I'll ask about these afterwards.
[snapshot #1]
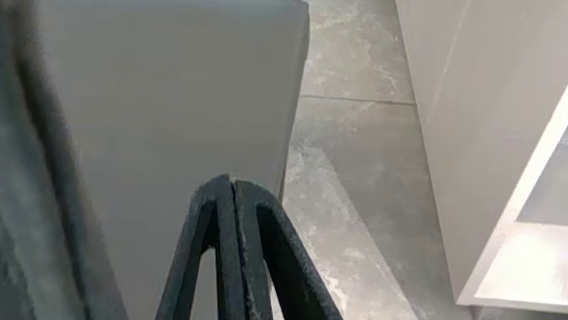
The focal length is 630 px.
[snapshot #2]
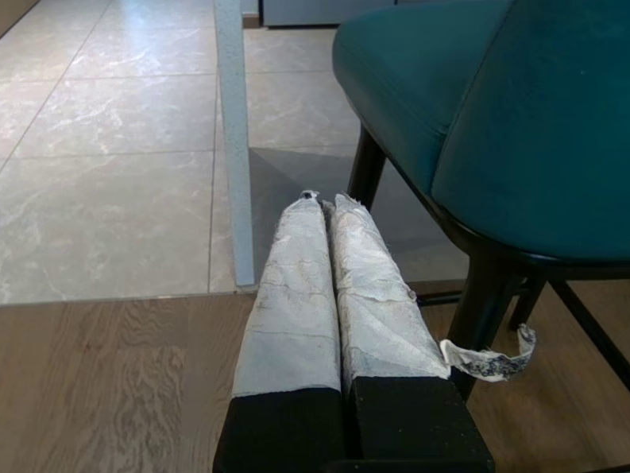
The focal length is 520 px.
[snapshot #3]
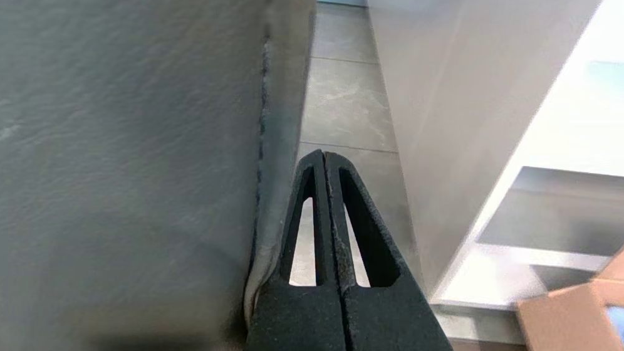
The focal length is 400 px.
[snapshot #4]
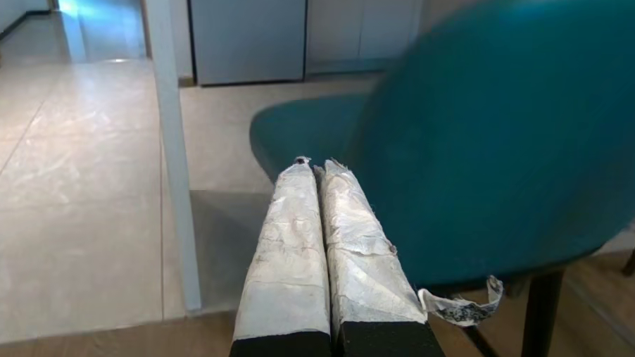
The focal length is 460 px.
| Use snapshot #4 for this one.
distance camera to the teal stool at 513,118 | 34 cm |
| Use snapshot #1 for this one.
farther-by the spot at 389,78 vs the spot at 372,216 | 32 cm |
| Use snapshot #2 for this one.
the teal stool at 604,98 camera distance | 28 cm |
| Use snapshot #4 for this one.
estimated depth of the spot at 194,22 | 243 cm |
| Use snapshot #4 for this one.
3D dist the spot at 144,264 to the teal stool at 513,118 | 118 cm |
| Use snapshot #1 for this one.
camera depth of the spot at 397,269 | 102 cm |
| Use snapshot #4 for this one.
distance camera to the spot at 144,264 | 128 cm |
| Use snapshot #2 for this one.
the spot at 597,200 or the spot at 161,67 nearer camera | the spot at 597,200 |
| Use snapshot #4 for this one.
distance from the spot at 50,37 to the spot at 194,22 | 164 cm |
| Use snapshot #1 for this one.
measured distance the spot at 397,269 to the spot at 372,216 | 12 cm |
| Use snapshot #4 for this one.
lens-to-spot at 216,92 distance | 253 cm |
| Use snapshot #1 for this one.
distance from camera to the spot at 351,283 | 99 cm |
